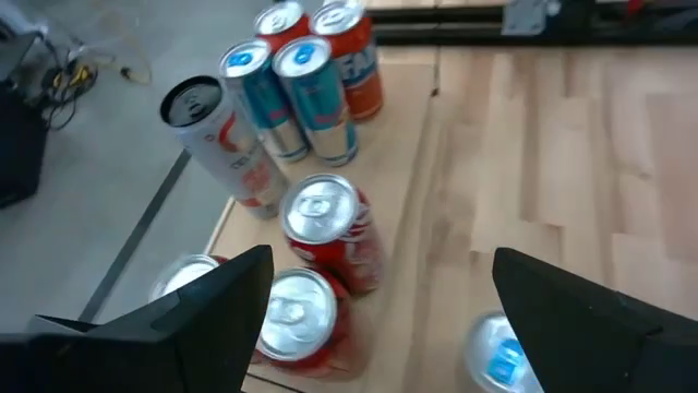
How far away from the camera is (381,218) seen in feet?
1.20

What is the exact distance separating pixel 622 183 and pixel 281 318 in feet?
1.25

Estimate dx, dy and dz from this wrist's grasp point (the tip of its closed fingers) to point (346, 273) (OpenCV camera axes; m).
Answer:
(-0.014, 0.035, 0.150)

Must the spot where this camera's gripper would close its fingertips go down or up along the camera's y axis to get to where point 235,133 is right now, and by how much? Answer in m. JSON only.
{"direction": "up", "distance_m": 0.073}

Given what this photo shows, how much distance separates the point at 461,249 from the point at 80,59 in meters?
3.04

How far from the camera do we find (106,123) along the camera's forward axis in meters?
2.04

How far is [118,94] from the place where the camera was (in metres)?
2.16

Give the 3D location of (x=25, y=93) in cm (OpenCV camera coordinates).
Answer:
(-217.7, -70.9, 233.0)

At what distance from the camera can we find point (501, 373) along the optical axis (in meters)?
0.20

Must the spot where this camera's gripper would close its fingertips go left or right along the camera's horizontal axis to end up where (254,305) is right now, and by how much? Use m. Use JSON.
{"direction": "left", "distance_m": 0.035}

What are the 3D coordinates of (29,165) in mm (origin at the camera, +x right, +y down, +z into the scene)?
(-1751, -187, 1897)

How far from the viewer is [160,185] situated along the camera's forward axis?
1707mm

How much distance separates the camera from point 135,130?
1.96m

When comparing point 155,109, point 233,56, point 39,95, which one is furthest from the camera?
point 39,95

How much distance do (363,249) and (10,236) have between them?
228.3cm

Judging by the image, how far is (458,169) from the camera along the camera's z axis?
0.42 m

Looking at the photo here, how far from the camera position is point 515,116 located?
0.45 metres

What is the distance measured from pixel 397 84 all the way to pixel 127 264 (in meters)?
1.54

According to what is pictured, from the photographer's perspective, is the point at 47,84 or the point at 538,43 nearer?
the point at 538,43

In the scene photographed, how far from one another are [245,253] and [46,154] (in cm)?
260.8

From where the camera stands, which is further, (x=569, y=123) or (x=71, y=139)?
(x=71, y=139)

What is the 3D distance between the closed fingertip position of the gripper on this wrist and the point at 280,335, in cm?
12.2

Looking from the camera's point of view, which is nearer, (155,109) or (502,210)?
(502,210)

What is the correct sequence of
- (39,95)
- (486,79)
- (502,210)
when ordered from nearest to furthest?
(502,210) < (486,79) < (39,95)

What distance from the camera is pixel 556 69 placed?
0.47 meters

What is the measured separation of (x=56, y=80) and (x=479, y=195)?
117.92 inches

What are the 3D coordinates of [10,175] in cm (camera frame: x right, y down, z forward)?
(-173.0, -12.4, 176.9)
